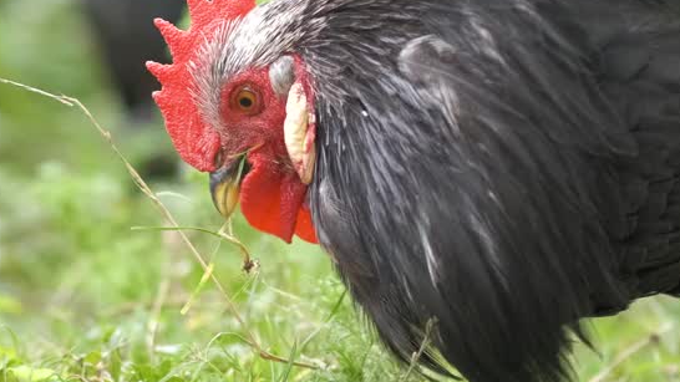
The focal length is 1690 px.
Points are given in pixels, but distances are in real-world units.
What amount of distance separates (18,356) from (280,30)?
1.11 m

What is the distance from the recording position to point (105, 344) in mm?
4515

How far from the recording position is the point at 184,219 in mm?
5699

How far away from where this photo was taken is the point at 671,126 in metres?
3.38

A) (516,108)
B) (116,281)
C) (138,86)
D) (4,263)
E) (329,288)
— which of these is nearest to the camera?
(516,108)

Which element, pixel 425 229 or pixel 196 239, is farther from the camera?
pixel 196 239

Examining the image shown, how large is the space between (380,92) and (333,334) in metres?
0.87

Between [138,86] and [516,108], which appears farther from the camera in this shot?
[138,86]

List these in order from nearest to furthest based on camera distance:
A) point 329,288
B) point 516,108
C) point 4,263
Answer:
point 516,108, point 329,288, point 4,263

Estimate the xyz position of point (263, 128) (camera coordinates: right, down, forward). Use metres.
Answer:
(-0.17, -0.14, 3.80)

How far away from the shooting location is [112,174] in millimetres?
8127

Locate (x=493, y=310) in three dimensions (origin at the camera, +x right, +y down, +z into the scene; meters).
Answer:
(0.32, 0.25, 3.53)

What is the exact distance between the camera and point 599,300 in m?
3.63

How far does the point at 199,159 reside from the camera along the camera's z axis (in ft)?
12.8

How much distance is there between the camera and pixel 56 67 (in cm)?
1007

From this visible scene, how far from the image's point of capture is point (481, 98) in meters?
3.45

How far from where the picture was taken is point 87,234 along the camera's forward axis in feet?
19.8

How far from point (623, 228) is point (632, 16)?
45 cm

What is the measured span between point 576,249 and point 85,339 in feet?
5.43

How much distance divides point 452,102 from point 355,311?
623 mm

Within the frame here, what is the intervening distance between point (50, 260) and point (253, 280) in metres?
2.45

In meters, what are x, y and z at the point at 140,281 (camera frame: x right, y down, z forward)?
(-0.61, 0.28, 5.26)
